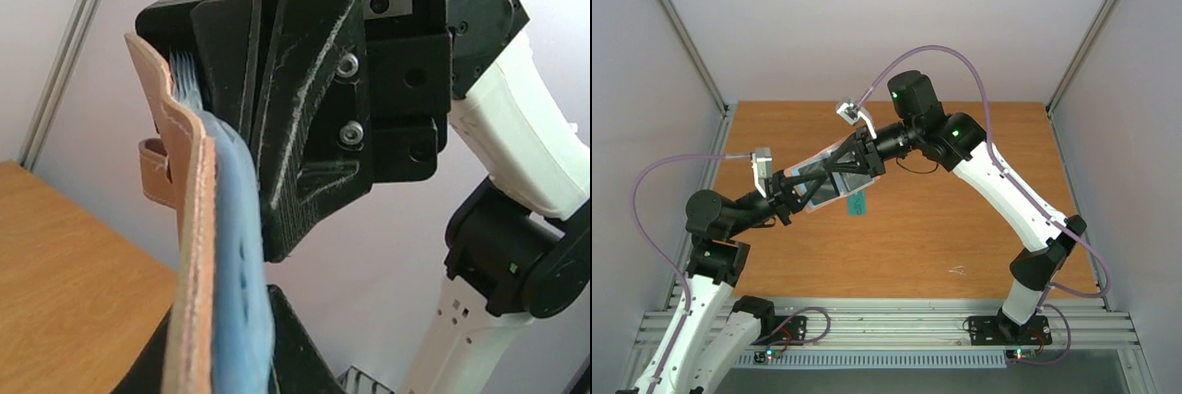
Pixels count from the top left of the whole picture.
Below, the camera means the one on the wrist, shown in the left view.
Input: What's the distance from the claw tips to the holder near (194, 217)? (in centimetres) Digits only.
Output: 3.0
